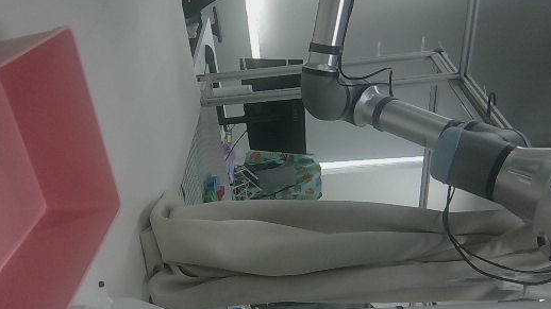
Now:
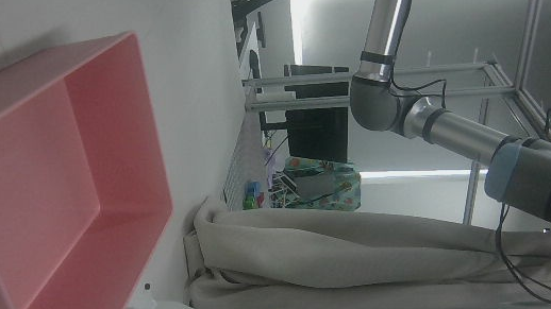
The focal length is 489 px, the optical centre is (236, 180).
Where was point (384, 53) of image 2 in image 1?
[331, 44]
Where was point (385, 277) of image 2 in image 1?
[339, 262]
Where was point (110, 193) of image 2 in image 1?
[55, 192]
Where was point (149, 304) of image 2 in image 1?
[104, 301]
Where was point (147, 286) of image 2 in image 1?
[101, 283]
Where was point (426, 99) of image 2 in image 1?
[374, 87]
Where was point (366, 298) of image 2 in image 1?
[322, 284]
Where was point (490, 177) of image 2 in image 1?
[434, 161]
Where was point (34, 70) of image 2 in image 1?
out of view
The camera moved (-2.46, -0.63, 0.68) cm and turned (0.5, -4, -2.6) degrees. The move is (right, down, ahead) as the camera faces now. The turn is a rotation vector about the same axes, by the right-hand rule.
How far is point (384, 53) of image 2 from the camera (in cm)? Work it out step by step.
Match in image 1: (331, 44)
Lens distortion: small
With the camera's turn undone = (331, 44) rotated by (-0.5, 4, 2.6) degrees = (373, 52)
Disparity in x = 373 − 384 = -11 px
Pixels from centre = 373 − 236 = 137 px
Depth = (focal length × move right − pixels from centre × move ahead) ÷ disparity = (489 × (-2.46) − 137 × 0.68) ÷ (-11) = (-1202.94 − 93.16) ÷ (-11) = -1296.1 ÷ (-11) = 117.8 cm
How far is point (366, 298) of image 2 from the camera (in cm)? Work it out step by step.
Match in image 1: (322, 284)
Lens distortion: small
With the camera's turn undone = (322, 284) rotated by (-0.5, 4, 2.6) degrees = (353, 295)
Disparity in x = 353 − 366 = -13 px
Pixels from centre = 353 − 236 = 117 px
Depth = (focal length × move right − pixels from centre × move ahead) ÷ disparity = (489 × (-2.46) − 117 × 0.68) ÷ (-13) = (-1202.94 − 79.56) ÷ (-13) = -1282.5 ÷ (-13) = 98.7 cm
